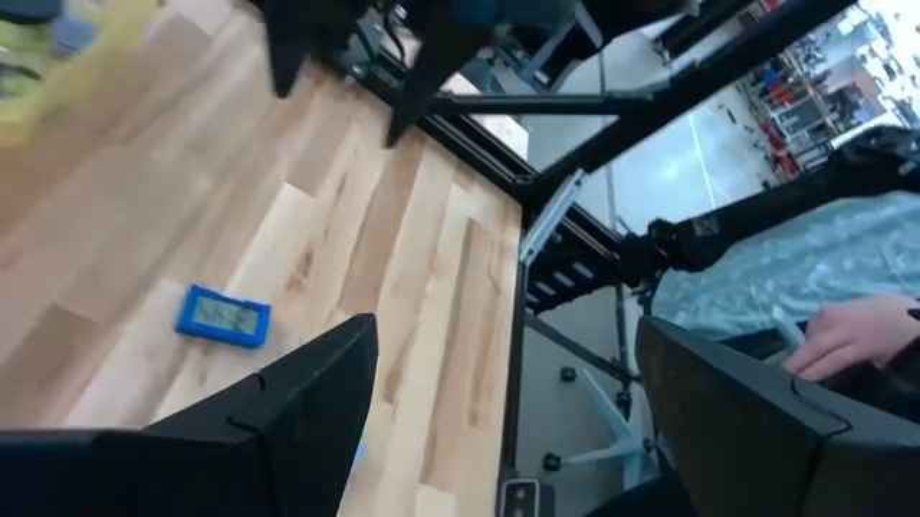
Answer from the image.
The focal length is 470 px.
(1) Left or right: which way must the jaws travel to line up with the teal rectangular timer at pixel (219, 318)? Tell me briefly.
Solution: Left.
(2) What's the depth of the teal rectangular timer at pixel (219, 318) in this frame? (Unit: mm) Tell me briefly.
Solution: Around 355 mm.
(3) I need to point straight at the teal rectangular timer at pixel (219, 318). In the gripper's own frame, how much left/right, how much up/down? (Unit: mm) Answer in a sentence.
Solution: Go 198 mm to the left and 106 mm down.
